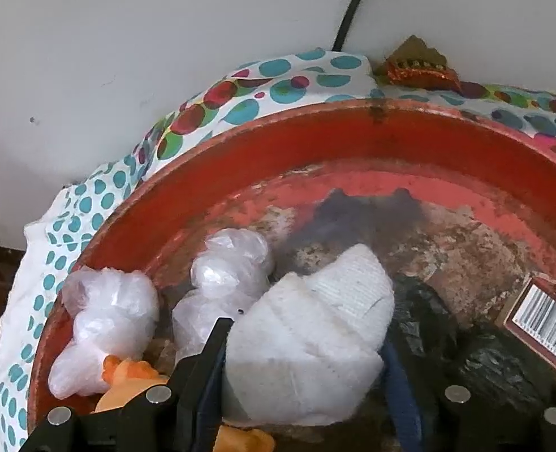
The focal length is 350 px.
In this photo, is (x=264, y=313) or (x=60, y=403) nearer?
(x=264, y=313)

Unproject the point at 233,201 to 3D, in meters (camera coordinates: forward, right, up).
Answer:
(0.212, -0.027, 0.015)

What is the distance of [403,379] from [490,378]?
0.051 metres

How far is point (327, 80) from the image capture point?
23.1 cm

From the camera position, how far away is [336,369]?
8.8 centimetres

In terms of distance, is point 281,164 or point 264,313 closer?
point 264,313

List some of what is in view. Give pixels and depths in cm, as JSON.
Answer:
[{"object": "black bag", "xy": [493, 364], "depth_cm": 10.1}, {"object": "red basin", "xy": [476, 126], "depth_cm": 16.0}, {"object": "white rolled sock", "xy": [306, 341], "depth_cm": 9.1}]

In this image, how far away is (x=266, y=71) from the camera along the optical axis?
248 mm

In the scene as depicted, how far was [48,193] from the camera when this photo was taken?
23.26 inches

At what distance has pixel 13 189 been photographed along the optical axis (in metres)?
0.614

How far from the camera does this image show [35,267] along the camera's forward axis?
1.424 ft

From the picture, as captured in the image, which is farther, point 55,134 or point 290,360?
point 55,134

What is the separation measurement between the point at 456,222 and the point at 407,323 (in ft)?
0.231

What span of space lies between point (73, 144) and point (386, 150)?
0.449m

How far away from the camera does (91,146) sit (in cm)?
44.1

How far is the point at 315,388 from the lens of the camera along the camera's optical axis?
0.283 ft

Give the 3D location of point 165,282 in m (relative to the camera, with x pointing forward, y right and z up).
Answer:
(0.191, -0.065, -0.032)

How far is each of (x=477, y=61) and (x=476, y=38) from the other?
2.3 cm
